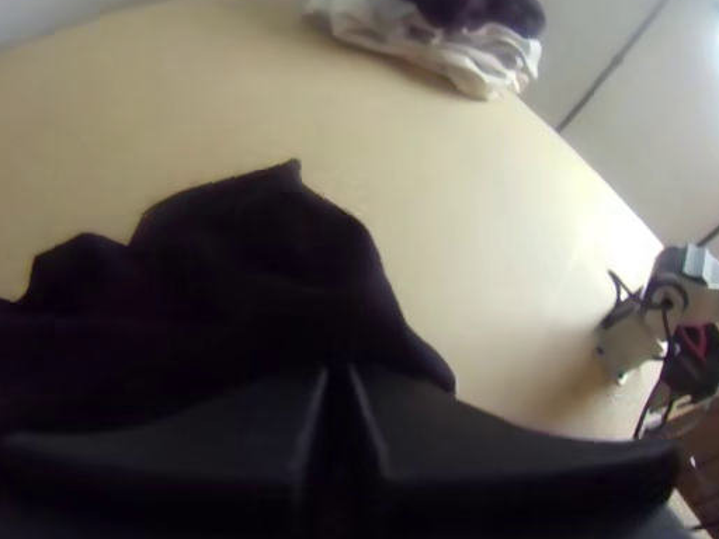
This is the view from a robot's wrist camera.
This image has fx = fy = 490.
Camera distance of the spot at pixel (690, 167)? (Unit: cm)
That's 119.5 centimetres.

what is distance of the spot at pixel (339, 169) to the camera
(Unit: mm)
465 millimetres from the camera.

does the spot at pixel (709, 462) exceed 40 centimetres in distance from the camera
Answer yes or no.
yes

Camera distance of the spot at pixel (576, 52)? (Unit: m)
Depth: 1.159 metres.

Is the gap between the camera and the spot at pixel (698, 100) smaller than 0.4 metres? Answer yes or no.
no

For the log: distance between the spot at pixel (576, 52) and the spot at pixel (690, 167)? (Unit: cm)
Estimated: 49.7 centimetres.

